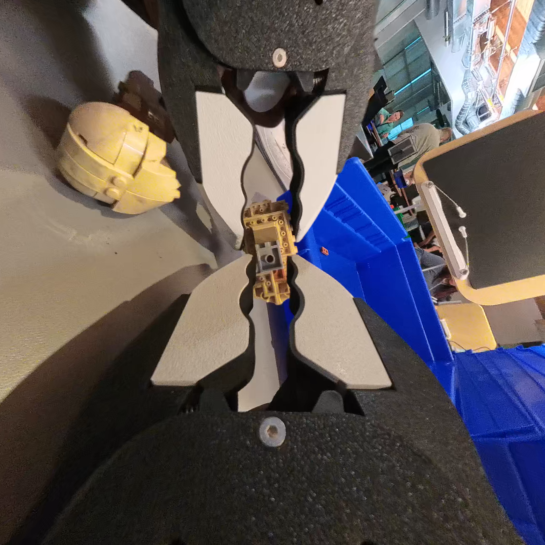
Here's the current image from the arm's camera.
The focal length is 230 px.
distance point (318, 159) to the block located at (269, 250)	2.4 inches
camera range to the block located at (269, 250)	6.1 inches
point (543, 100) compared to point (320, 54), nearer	Point (320, 54)
